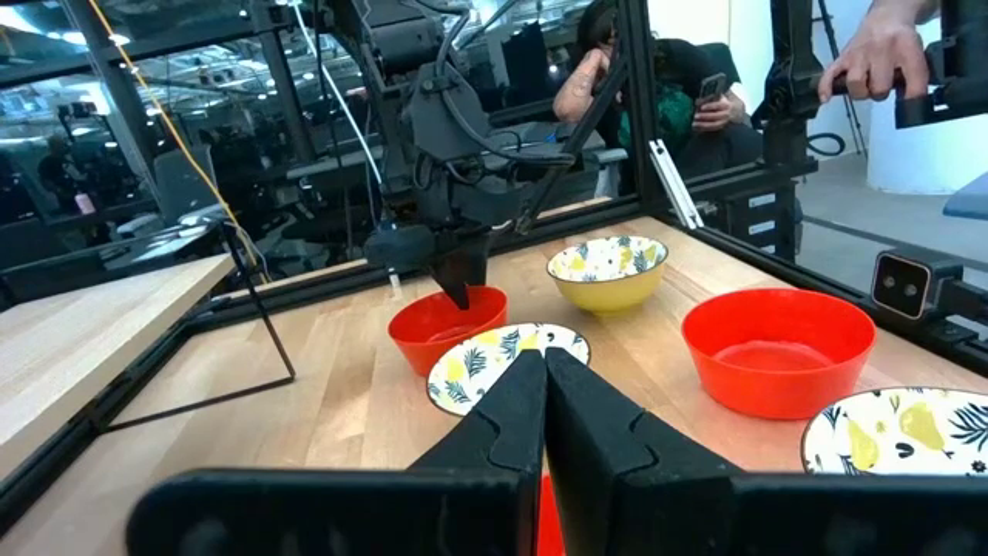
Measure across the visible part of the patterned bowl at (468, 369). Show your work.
Actual size ≈ 11.9 cm
Edges: (427, 393), (572, 331)
Size in pixels = √((572 - 427)² + (393 - 331)²) = 158 px
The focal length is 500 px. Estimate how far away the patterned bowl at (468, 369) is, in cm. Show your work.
Depth = focal length · actual size / size in pixels = 500 · 11.9 / 158 = 37.7 cm
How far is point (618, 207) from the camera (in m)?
0.815
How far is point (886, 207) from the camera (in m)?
2.783
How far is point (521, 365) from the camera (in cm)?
9.4
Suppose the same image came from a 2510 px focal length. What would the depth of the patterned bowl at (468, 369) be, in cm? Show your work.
Depth = focal length · actual size / size in pixels = 2510 · 11.9 / 158 = 189.0 cm
